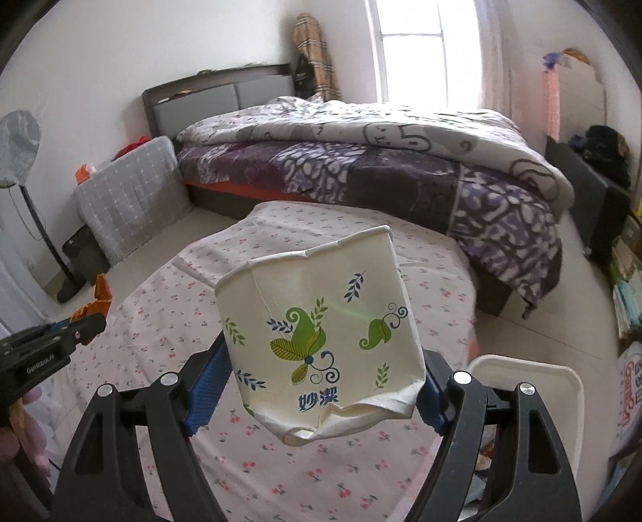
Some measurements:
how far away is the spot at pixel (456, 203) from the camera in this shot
449 millimeters
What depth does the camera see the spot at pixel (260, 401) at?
82 millimeters
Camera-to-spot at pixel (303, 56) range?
1868 millimeters
